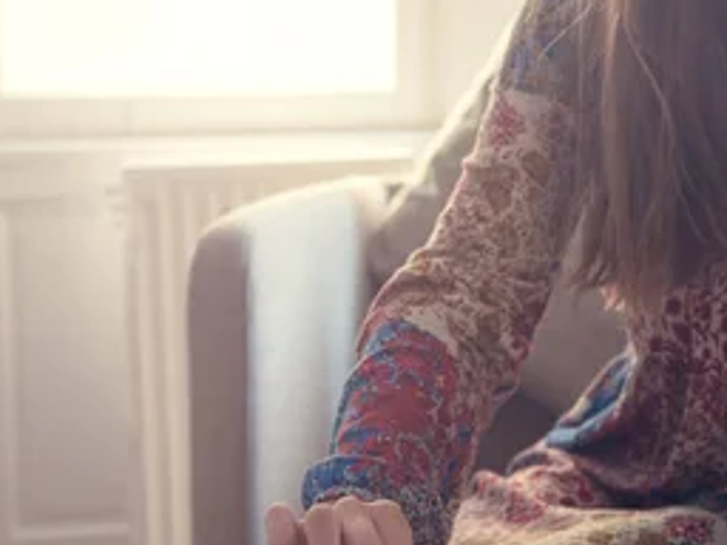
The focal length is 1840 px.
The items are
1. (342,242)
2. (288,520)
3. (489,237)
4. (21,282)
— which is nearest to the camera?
(288,520)

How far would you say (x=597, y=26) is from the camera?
1387mm

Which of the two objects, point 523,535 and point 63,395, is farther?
point 63,395

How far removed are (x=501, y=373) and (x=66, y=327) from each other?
175 cm

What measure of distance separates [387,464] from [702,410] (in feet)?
1.21

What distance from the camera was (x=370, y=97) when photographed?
2993mm

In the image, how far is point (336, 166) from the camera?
2703 mm

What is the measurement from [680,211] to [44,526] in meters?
1.86

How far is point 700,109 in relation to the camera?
136cm

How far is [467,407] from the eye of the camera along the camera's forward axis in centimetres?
123

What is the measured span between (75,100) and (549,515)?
1.73m

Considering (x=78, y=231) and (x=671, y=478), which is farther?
(x=78, y=231)

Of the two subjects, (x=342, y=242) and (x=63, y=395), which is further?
(x=63, y=395)

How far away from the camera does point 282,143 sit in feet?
9.67

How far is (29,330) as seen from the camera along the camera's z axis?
2933 mm

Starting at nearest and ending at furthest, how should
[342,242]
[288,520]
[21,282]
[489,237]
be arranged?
[288,520]
[489,237]
[342,242]
[21,282]

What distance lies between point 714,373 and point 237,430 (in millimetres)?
417

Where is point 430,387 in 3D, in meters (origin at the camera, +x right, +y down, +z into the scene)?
(0.04, 0.08, 1.21)

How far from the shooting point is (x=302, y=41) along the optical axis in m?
2.98

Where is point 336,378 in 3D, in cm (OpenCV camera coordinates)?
(-3, 11, 187)

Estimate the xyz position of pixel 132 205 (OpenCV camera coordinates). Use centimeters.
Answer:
(-34, -10, 271)

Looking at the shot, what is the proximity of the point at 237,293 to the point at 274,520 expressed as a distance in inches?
22.4

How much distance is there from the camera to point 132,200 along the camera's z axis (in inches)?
107
